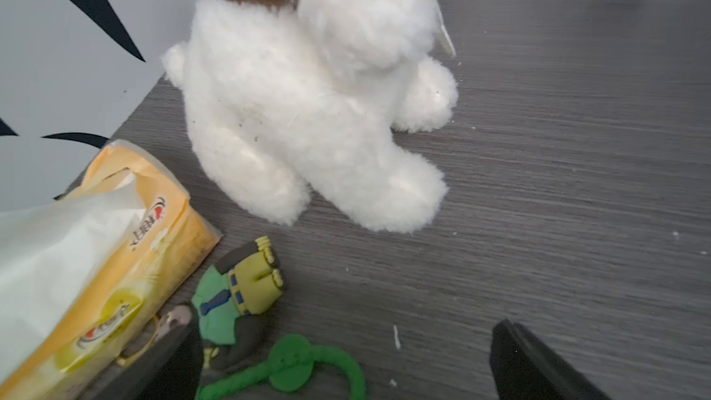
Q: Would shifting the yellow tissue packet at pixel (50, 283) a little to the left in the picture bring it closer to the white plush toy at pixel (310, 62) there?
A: no
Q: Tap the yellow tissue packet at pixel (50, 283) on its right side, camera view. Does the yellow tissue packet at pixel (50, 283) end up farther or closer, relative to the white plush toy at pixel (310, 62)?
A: farther
